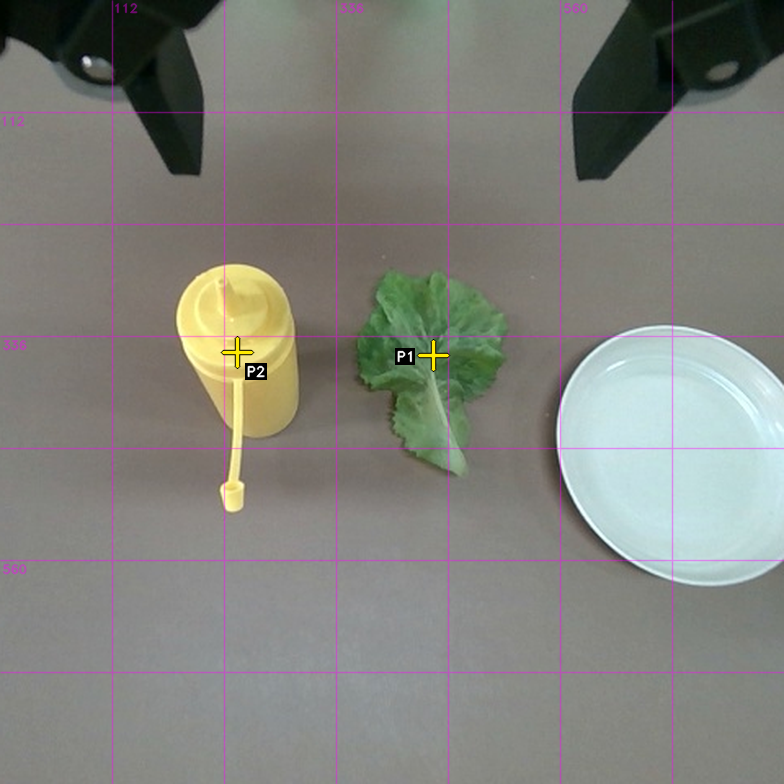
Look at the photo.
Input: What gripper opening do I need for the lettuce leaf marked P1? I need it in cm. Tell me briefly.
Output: Maybe 11.3 cm.
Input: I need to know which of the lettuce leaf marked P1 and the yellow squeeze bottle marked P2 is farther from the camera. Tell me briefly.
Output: I'd go with the lettuce leaf.
